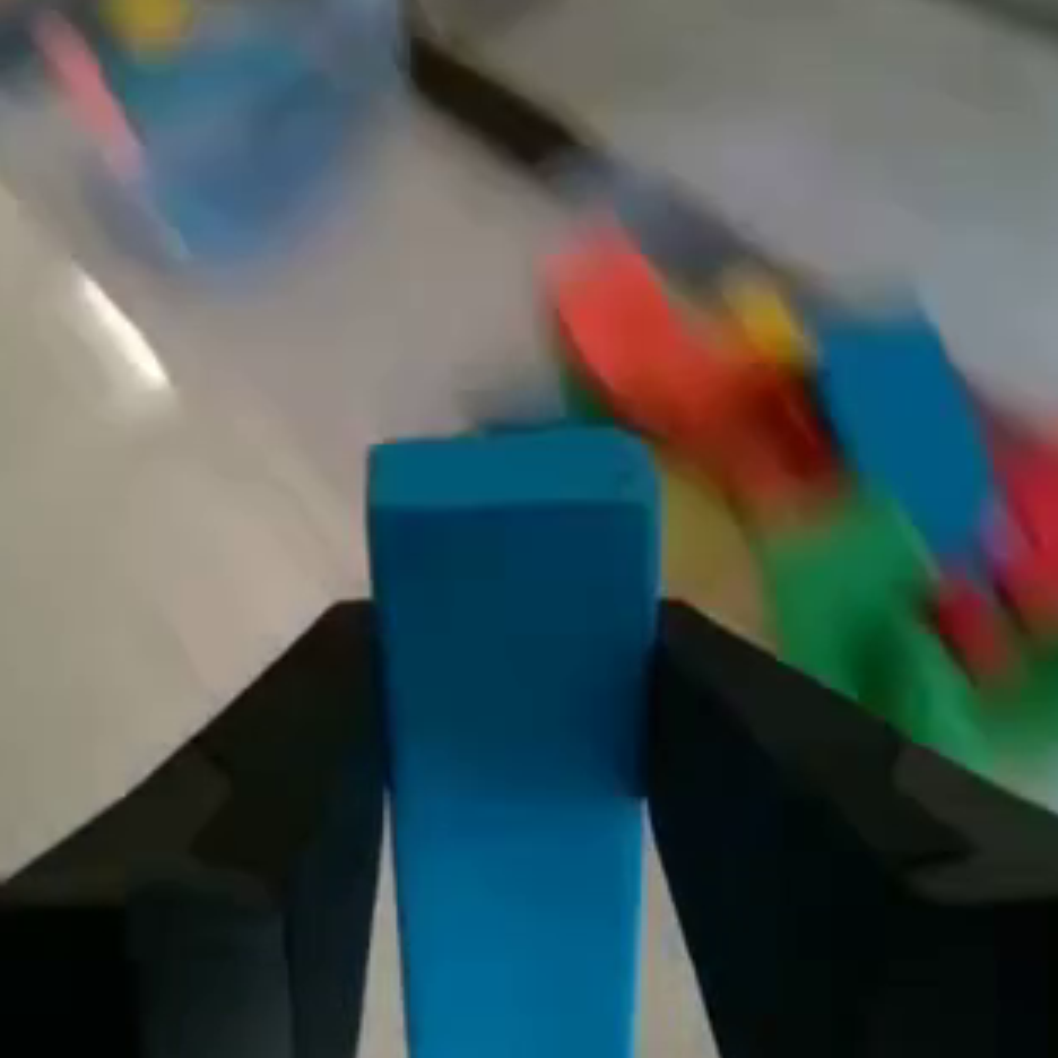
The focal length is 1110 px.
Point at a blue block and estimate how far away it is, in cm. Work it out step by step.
Pixel: (890, 381)
Edges: (858, 315), (974, 571)
Span in the image = sqrt((974 - 858)^2 + (571 - 315)^2) = 281 px
Actual span: about 6.7 cm
Distance from the camera = focal length * actual span / span in the image = 1110 * 6.7 / 281 = 26.5 cm
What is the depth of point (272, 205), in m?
0.44
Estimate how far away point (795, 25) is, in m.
0.43
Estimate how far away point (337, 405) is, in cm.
38.3
